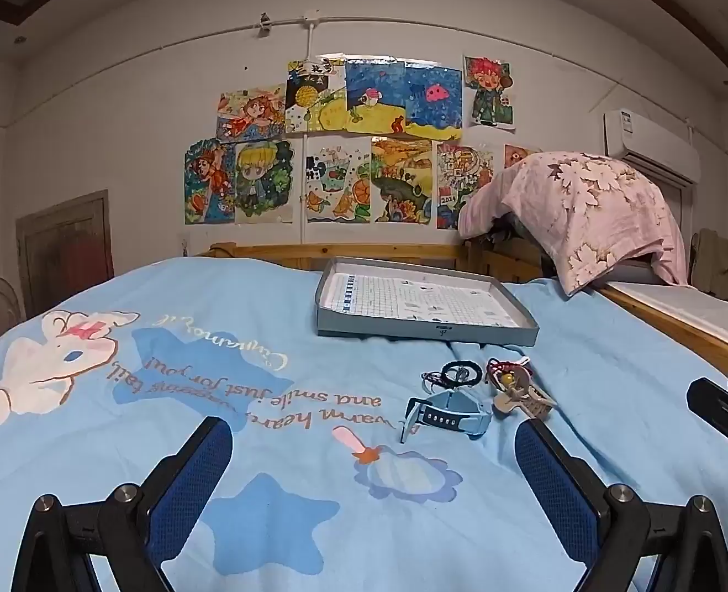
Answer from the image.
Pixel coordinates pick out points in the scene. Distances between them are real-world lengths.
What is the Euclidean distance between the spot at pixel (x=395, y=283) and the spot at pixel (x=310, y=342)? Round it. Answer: about 26 cm
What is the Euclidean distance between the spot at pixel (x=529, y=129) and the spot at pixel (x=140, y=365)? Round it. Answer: about 165 cm
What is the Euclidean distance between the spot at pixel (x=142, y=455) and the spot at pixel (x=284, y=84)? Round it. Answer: about 146 cm
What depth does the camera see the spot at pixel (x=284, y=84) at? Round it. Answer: about 122 cm
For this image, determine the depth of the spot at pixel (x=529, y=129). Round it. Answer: about 130 cm
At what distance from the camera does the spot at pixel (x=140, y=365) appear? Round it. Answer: about 31 cm
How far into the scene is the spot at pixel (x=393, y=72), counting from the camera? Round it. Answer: about 123 cm
